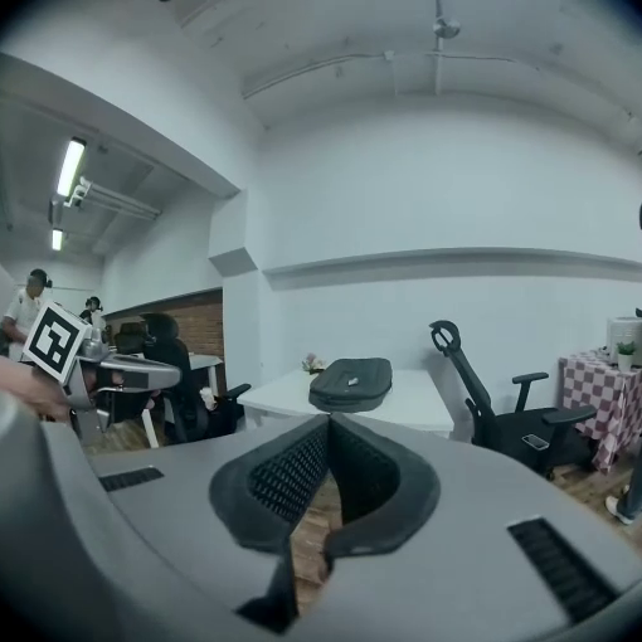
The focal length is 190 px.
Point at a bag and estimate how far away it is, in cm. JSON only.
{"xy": [369, 374], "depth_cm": 84.8}
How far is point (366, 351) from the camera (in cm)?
133.1
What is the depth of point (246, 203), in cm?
123.7
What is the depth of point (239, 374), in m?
1.42
